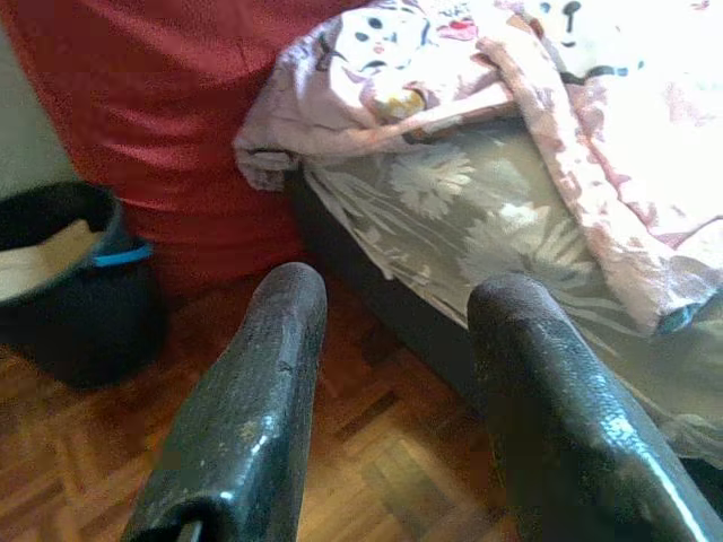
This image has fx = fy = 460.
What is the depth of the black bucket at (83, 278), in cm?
82.7
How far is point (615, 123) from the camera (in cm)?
42.6
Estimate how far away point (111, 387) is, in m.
0.844
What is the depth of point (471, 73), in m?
0.492
